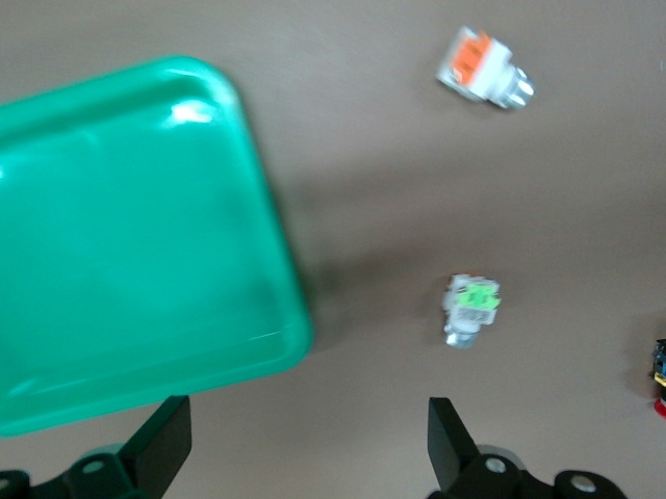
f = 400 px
teleop check: sideways distance from claw to the green plastic tray at 149,283? (in cm) Answer in JSON. Positive means right.
=> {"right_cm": -15.6}
How far is the green plastic tray at 149,283 from me, looking through this camera? (in cm) Answer in JSON.
=> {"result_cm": 35.7}
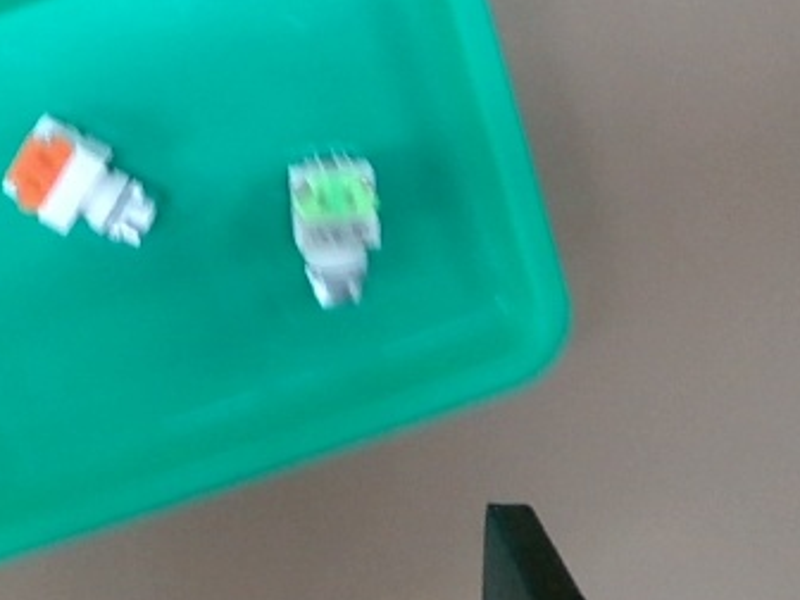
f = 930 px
teleop check: sideways distance from claw to the green plastic tray at 279,10? (in cm) Answer in JSON. Positive means right.
=> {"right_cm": 1.2}
How far is the green plastic tray at 279,10 from me, looking through this camera? (in cm) Answer in JSON.
=> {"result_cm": 41.4}
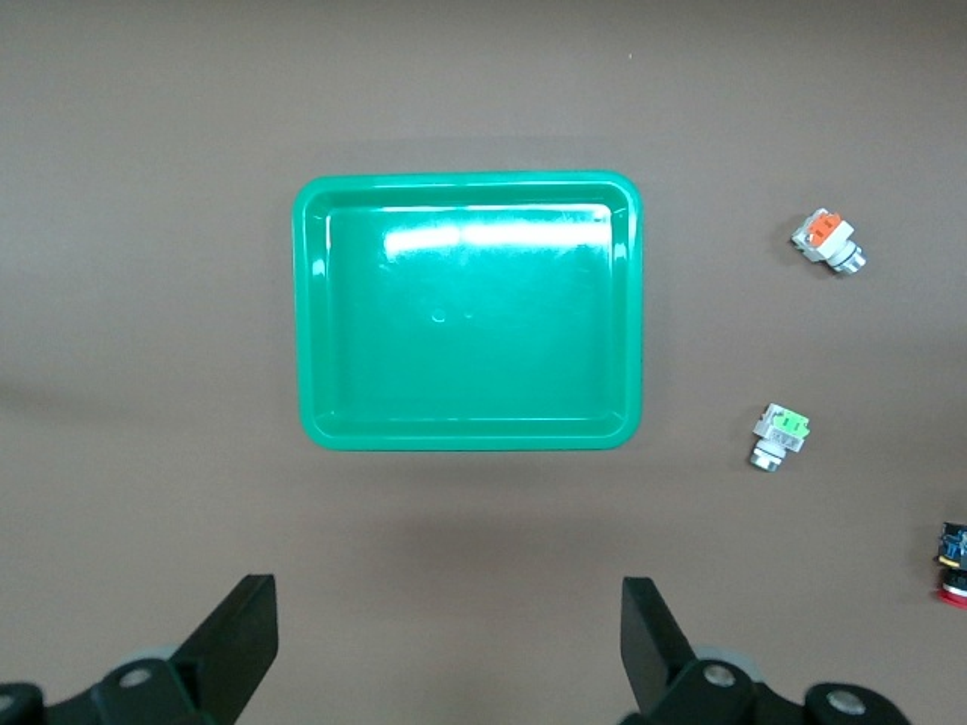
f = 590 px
How far is the green plastic tray at 469,302 from me, looking through this camera? (in cm) Answer in JSON.
=> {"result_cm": 58.3}
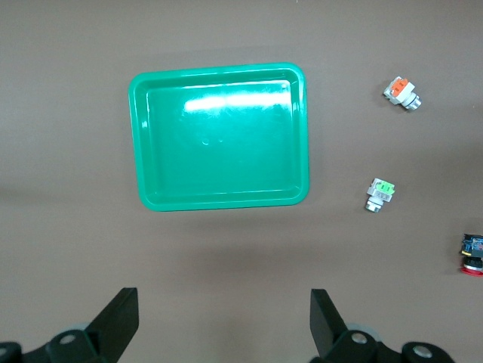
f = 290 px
How far is the green plastic tray at 220,138 from me, looking through this camera? (in cm) Answer in JSON.
=> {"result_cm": 57.7}
